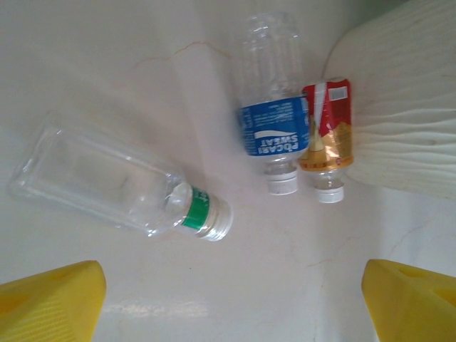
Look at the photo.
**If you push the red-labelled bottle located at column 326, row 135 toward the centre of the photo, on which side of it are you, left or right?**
right

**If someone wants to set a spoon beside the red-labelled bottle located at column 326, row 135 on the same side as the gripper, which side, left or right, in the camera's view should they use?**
left

